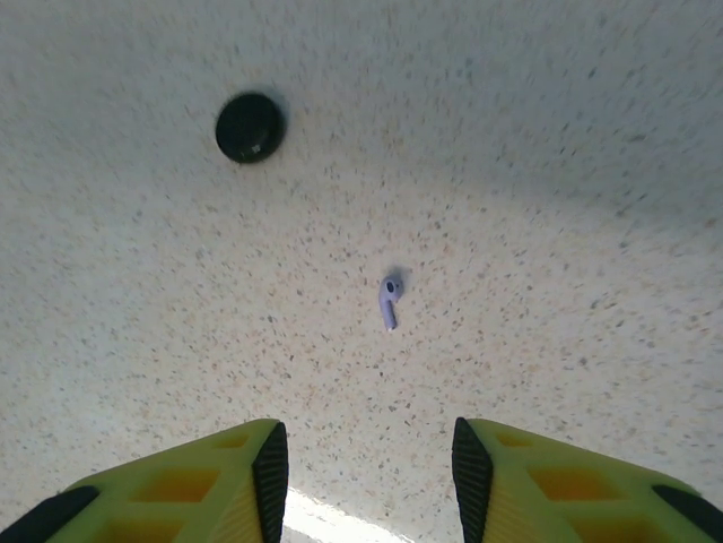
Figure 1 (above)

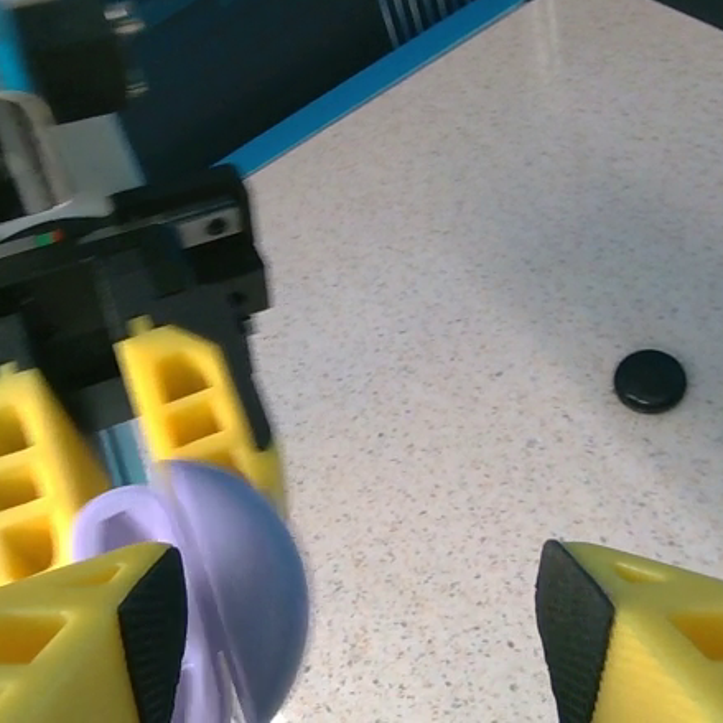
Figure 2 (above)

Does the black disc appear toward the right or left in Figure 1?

left

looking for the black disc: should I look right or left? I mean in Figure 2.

right

